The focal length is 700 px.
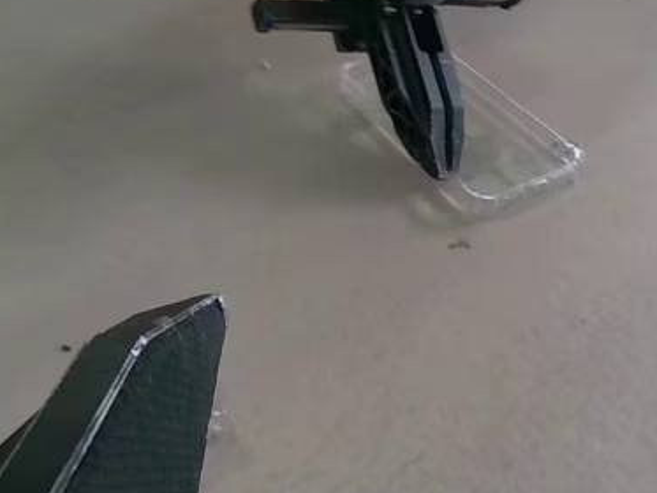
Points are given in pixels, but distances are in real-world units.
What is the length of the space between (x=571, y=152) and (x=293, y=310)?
14.4 centimetres

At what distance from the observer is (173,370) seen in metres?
0.08

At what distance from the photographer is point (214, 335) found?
0.325 feet

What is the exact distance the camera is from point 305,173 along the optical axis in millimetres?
292

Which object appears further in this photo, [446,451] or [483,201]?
[483,201]

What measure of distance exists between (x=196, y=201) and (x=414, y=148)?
0.09 meters

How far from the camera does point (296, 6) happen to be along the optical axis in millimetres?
292

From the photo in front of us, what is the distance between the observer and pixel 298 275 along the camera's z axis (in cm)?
25.5

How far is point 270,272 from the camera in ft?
0.84

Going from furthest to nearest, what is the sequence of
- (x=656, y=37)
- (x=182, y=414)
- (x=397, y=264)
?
(x=656, y=37) → (x=397, y=264) → (x=182, y=414)

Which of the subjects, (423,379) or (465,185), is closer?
(423,379)

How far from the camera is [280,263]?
10.24 inches

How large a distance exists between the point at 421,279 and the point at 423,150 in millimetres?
66

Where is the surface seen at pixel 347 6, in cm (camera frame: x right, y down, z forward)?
(0.9, -10.3, 29.9)

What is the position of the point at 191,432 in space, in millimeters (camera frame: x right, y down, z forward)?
(-17, 23, 88)

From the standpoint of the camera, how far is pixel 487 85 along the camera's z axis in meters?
0.34

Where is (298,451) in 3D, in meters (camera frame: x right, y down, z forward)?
(-0.009, 0.061, 0.206)

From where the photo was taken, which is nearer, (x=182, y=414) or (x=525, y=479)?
(x=182, y=414)

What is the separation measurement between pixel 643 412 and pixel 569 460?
0.100 ft

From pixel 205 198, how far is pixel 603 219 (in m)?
0.16

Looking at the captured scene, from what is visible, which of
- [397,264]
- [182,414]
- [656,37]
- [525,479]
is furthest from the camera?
[656,37]

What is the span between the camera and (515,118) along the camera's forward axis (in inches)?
12.40

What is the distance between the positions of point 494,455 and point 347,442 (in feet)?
0.14
